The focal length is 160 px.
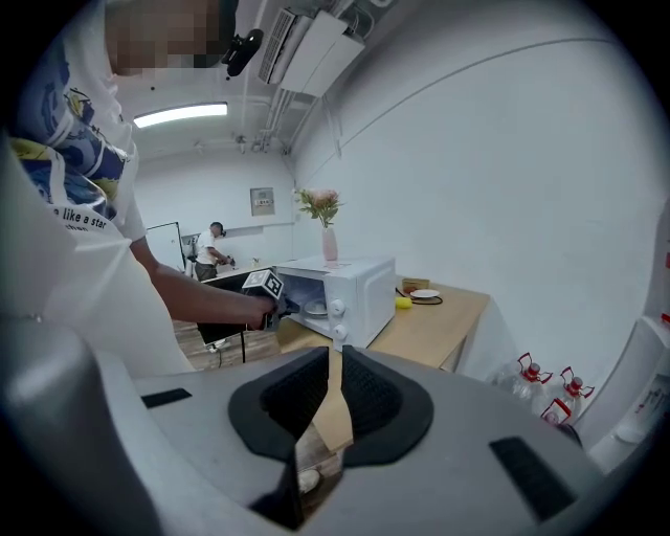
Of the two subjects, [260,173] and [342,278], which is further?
[260,173]

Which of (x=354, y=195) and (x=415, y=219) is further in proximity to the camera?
(x=354, y=195)

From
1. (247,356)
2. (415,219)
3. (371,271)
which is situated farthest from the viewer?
(247,356)

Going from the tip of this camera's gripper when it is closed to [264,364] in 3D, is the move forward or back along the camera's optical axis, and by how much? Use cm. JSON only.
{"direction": "back", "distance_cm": 3.1}

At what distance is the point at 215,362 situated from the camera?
48.43 inches

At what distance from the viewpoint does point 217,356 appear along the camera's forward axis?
132.1cm

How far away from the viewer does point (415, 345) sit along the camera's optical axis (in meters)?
0.43

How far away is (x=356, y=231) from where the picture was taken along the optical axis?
1593 mm

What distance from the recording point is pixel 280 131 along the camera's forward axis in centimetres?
219.5

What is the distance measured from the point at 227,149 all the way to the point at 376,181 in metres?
2.96

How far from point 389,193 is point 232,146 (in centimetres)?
305.6

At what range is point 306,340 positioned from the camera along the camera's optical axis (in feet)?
1.71

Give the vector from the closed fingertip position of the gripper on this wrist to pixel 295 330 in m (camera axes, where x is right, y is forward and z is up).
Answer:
(-0.151, 0.484, -0.192)

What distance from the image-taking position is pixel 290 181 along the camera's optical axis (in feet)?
9.77

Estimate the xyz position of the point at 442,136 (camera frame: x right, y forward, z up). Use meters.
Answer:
(0.657, 0.698, 0.813)

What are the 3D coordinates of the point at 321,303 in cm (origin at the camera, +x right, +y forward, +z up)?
(-6.0, 66.9, -15.1)

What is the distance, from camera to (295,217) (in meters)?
3.08

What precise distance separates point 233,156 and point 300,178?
4.574ft

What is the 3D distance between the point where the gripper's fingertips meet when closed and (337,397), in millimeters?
305

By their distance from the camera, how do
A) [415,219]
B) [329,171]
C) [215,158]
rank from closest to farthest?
[415,219] < [329,171] < [215,158]

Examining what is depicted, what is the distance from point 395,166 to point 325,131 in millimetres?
1418

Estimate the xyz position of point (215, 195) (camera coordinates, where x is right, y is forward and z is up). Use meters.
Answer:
(-2.157, 2.283, 1.304)

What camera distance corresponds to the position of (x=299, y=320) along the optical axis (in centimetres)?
61.2

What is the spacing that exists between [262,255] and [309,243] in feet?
3.39

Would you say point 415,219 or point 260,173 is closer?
point 415,219

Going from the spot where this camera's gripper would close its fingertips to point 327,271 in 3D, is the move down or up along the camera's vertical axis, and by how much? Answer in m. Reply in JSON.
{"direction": "up", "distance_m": 0.043}

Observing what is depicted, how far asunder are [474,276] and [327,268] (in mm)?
851
